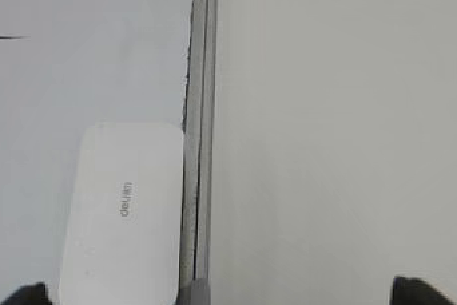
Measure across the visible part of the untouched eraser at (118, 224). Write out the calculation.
Physical span ≈ 6.0 cm
Opposite edges: (68, 222), (179, 227)
Span in the image = √((179 - 68)² + (227 - 222)²) = 111 px
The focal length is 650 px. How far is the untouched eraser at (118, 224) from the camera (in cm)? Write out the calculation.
Depth = focal length · physical span / span in the image = 650 · 6.0 / 111 = 35.1 cm
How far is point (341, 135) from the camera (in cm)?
43.0
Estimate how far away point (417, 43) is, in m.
0.485
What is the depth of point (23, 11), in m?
0.495
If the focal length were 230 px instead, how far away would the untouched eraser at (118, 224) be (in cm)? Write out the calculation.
Depth = focal length · physical span / span in the image = 230 · 6.0 / 111 = 12.4 cm
